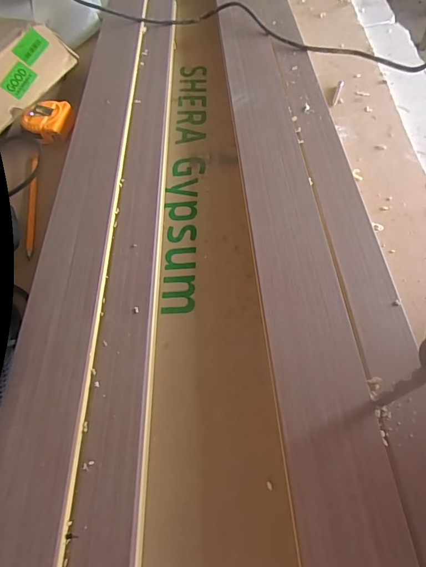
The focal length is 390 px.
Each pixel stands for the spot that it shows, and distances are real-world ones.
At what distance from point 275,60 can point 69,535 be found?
0.597m

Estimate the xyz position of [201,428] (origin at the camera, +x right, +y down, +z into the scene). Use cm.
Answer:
(-1.0, 12.2, 32.5)

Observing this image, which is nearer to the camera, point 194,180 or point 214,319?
point 214,319

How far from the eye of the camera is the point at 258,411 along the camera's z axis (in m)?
0.331

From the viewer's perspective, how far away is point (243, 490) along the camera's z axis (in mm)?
299

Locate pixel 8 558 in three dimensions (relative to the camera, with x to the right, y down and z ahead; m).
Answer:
(-0.140, 0.188, 0.264)

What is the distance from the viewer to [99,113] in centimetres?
54.0

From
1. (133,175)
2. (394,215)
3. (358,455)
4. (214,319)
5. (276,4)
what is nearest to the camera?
(358,455)

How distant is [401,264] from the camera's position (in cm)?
38.3

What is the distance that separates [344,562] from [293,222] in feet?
0.903

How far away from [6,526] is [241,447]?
7.01 inches

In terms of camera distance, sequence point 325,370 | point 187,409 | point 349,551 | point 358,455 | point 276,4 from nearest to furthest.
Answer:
point 349,551, point 358,455, point 325,370, point 187,409, point 276,4

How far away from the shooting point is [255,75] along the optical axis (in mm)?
527

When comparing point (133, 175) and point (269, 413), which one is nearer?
point (269, 413)

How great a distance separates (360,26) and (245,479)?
68.9 cm

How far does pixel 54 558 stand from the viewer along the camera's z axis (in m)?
0.265

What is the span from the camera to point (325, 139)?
0.454 m

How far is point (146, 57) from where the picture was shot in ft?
1.989

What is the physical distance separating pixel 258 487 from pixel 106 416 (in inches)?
5.23

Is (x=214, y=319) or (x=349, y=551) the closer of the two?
(x=349, y=551)

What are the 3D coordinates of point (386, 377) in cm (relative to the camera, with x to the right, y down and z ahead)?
(13.5, 7.4, 30.1)

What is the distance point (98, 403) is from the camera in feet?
1.055

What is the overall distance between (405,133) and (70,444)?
19.67 inches
